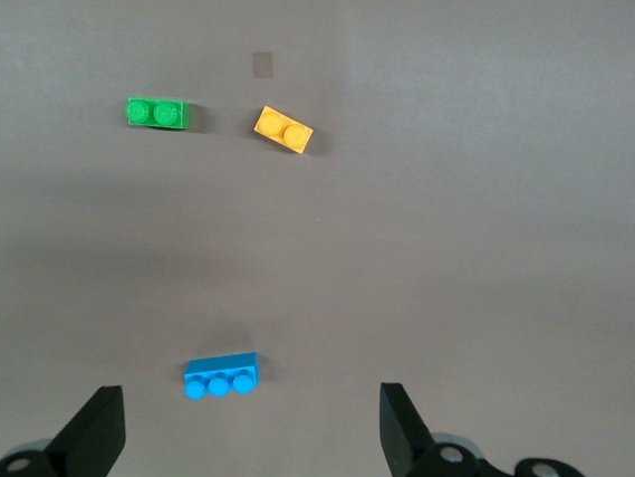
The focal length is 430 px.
**Question:** Measuring the gap starting at the gripper and ending at the green two-stud brick at pixel (147, 112), which direction would the ruler point, from the camera's view, right or left?
**Answer:** Left.

**Question:** If a robot that mixes up left and right were told to grab the one on the left in this view, which of the yellow block at pixel (273, 125) or the green two-stud brick at pixel (147, 112) would it grab?
**Answer:** The yellow block.

